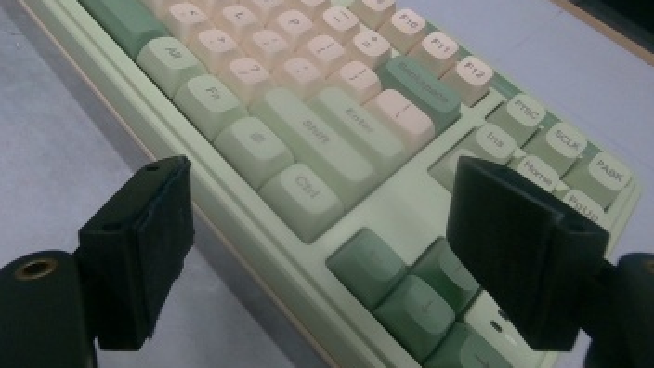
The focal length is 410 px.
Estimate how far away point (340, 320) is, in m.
0.11
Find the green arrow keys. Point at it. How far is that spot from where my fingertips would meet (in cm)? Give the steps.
Where the fingertips would meet: at (320, 194), depth ≈ 11.2 cm
Green arrow keys: at (402, 298), depth ≈ 11.2 cm
Ahead = object depth - fingertip depth = 11.2 - 11.2 = 0.0 cm
Right of the fingertips ≈ 2.3 cm
Down from the fingertips ≈ 2.9 cm
Straight-line distance = √(ahead² + right² + down²) = √(0.0² + 2.3² + 2.9²) = 3.7 cm
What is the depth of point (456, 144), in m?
0.16
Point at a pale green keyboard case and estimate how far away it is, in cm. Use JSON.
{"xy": [379, 203], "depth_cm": 13.6}
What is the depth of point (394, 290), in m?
0.12
